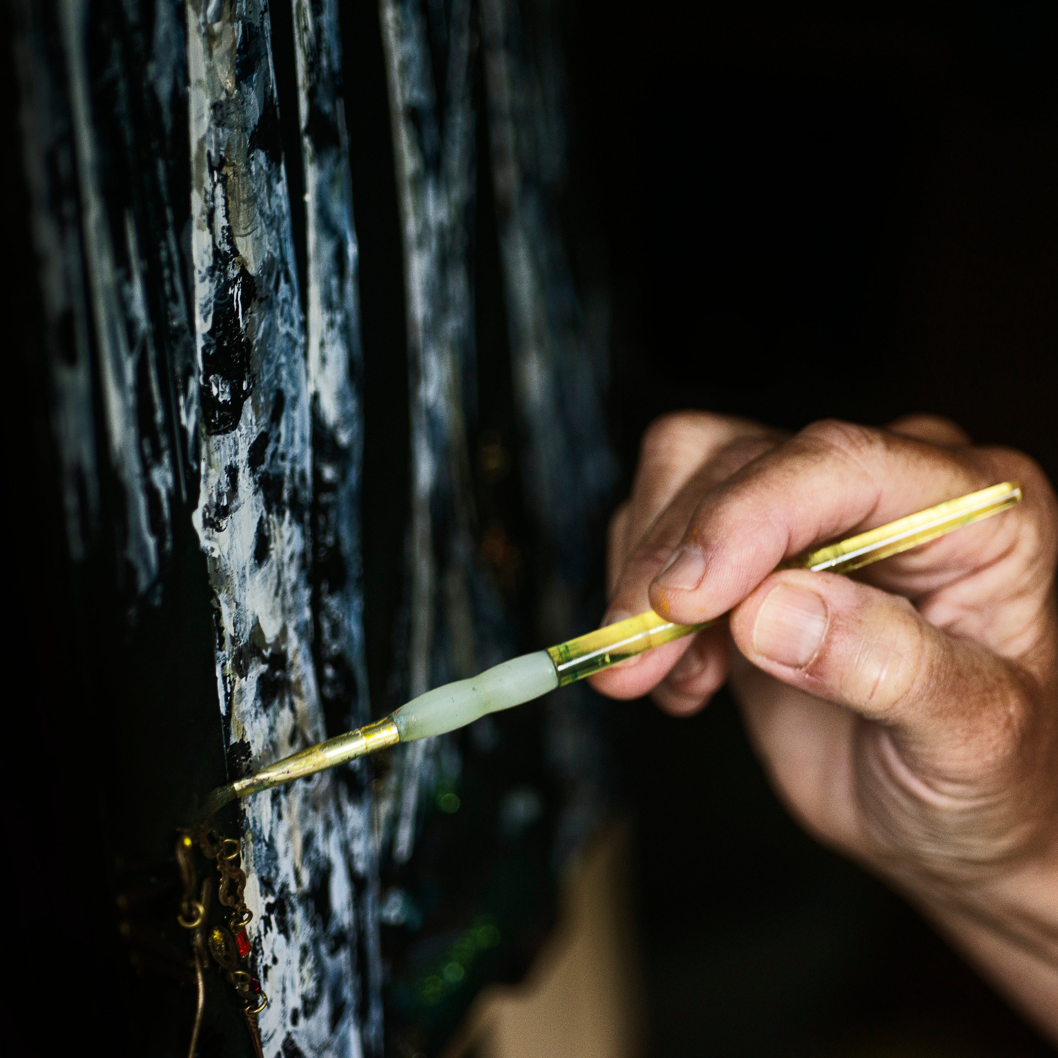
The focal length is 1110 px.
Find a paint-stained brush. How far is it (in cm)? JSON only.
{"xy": [591, 652], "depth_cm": 24.2}
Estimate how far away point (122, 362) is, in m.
0.205
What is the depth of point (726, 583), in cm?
24.2
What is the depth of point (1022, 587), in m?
0.294
